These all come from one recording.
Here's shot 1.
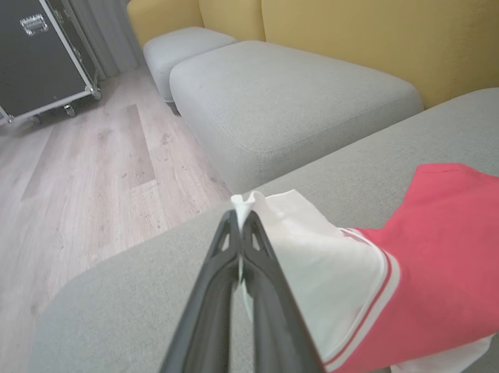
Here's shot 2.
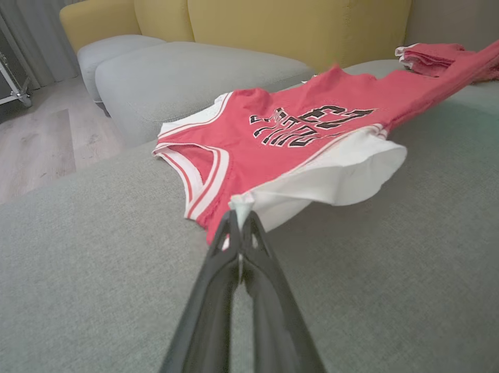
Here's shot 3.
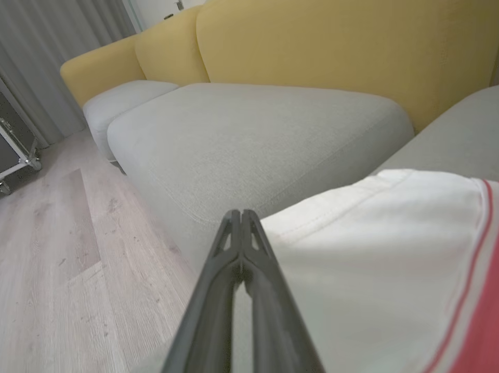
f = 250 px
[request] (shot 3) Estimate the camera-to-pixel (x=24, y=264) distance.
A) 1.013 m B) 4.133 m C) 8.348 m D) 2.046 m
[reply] A) 1.013 m
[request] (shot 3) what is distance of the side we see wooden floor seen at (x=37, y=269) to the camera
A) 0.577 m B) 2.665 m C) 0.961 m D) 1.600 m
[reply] C) 0.961 m
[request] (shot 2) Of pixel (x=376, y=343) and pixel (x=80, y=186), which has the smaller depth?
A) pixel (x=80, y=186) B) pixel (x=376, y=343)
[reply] B) pixel (x=376, y=343)
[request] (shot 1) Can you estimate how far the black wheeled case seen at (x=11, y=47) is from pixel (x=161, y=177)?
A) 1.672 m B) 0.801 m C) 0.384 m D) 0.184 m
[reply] A) 1.672 m
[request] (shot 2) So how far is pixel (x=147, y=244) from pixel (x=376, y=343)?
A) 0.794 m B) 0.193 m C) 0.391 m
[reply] B) 0.193 m
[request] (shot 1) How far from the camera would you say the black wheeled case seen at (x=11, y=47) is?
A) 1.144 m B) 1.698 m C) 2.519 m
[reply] B) 1.698 m
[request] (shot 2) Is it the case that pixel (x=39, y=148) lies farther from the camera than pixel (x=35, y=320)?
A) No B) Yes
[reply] B) Yes
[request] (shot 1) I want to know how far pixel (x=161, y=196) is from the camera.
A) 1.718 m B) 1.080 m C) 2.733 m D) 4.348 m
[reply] B) 1.080 m
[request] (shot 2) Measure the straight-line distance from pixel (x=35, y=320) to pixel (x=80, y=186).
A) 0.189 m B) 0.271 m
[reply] A) 0.189 m
